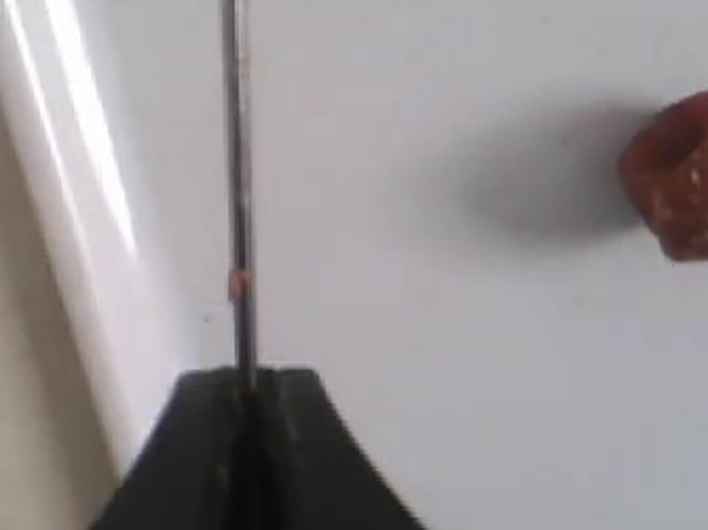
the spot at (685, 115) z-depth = 17.9 cm
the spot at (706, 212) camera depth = 17.4 cm
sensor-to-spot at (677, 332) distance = 20.5 cm
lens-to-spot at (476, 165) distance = 19.2 cm
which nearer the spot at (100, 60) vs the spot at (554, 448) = The spot at (100, 60)
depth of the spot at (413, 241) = 19.6 cm
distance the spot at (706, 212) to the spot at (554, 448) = 6.0 cm
